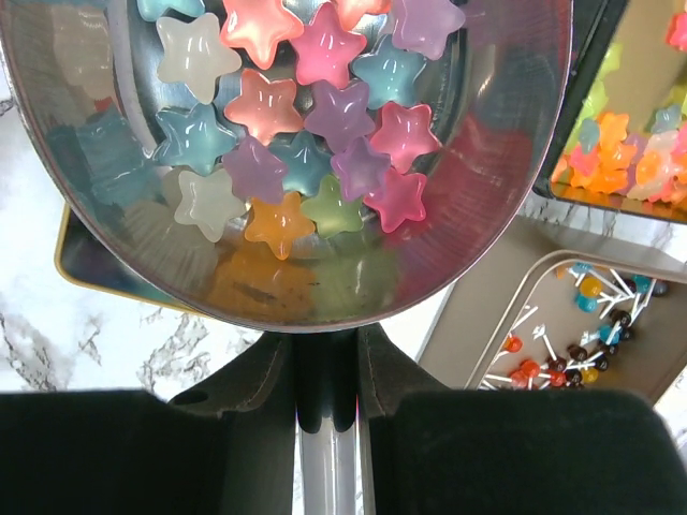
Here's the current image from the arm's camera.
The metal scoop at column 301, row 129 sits 10.4 cm from the camera.
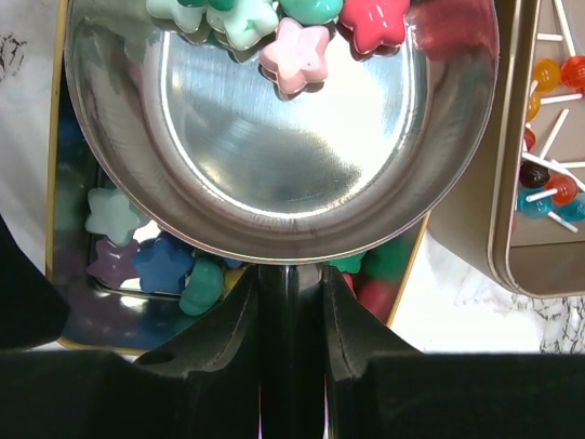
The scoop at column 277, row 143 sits 14.1 cm from the camera.
